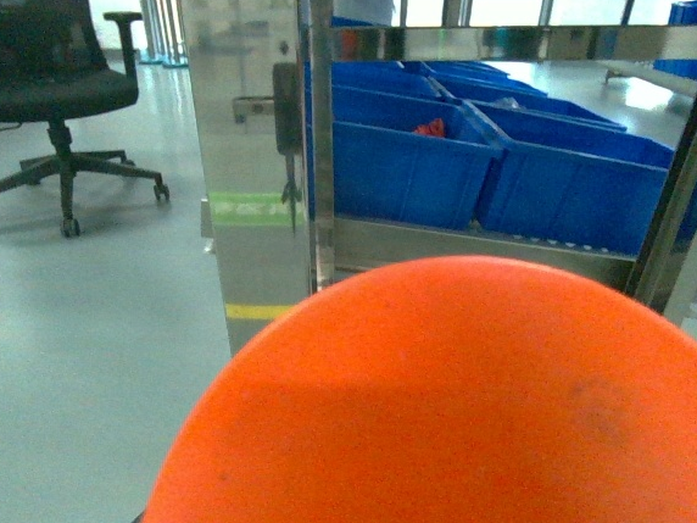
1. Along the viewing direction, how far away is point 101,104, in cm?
about 146.9 centimetres
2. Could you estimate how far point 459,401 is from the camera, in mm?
about 68 millimetres
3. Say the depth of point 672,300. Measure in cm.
about 80.0 centimetres
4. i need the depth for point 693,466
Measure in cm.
about 6.4 centimetres
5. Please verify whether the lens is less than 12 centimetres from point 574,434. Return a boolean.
true
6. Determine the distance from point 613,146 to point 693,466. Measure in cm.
about 130.4 centimetres
